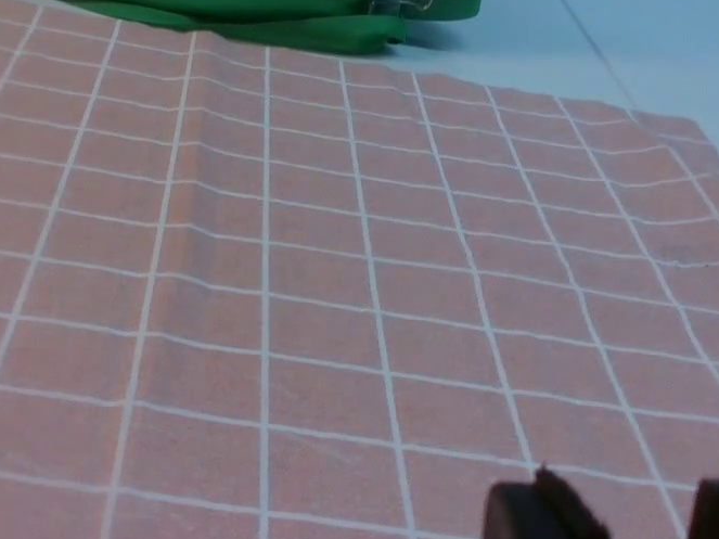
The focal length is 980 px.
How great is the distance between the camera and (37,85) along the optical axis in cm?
51.1

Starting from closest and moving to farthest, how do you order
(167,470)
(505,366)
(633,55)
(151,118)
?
(167,470) < (505,366) < (151,118) < (633,55)

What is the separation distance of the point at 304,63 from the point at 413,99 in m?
0.072

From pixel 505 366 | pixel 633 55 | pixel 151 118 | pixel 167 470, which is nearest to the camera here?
pixel 167 470

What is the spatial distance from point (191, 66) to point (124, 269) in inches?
8.50

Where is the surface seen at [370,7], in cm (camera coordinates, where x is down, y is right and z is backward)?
(-18.3, 0.7, -69.8)

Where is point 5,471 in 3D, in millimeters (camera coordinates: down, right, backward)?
(62, -109, -293)

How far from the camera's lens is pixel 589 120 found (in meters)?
0.614

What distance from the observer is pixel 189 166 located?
47.3cm

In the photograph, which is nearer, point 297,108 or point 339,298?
point 339,298

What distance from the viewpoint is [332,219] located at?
1.506 ft

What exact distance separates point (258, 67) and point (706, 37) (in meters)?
0.383

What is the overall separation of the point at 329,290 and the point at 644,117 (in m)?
0.307

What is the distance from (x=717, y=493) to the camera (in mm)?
107

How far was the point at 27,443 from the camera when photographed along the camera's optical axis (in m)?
0.304

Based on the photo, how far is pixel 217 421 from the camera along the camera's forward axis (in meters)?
0.332

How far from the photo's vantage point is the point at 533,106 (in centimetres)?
61.5

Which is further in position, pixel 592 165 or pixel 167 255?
pixel 592 165

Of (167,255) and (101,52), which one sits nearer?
(167,255)

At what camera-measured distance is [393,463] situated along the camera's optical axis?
334 mm

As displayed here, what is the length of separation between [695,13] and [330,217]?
0.502 meters

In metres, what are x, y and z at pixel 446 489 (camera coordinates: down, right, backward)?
(0.073, 0.029, -0.329)

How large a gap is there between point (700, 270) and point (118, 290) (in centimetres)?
27.5
